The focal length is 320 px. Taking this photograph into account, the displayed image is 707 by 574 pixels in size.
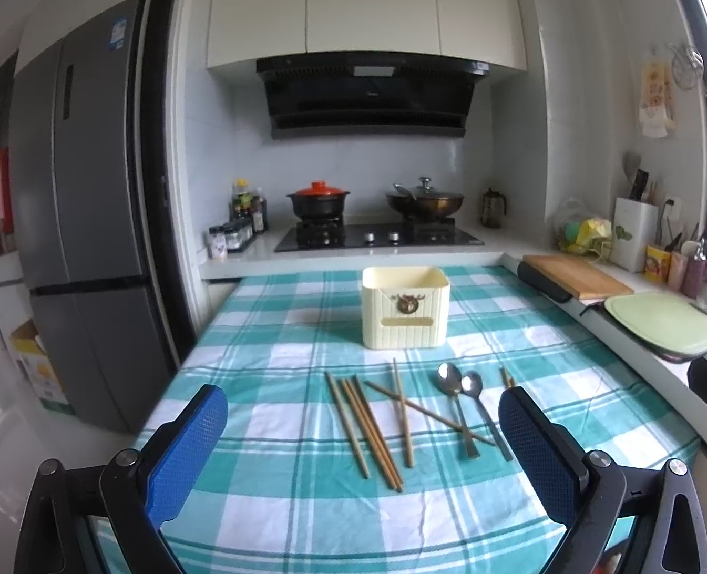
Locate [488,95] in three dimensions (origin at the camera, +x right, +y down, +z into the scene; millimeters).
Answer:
(682, -985, 1351)

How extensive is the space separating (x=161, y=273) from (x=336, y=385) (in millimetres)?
760

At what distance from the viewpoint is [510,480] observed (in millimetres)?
306

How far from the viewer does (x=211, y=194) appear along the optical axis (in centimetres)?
112.2

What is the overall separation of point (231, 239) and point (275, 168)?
0.526 meters

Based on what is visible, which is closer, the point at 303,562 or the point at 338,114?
the point at 303,562

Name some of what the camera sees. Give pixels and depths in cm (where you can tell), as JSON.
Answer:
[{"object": "cream holder", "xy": [406, 311], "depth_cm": 58.2}, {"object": "grey fridge", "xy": [85, 211]}]

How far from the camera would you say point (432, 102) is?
4.035 feet

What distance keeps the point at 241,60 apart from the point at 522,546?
1.447 metres

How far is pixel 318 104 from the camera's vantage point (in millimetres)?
1217

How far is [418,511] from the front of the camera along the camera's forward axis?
286 mm

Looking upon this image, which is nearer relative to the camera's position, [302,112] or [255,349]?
[255,349]

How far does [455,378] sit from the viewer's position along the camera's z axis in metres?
0.493

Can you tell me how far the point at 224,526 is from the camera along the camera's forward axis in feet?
0.861

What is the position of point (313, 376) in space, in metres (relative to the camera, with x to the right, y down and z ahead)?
(-0.069, 0.154, 0.542)

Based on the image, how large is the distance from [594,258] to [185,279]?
1.394 metres

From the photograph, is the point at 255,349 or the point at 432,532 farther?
the point at 255,349

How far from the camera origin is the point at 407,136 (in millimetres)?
1428
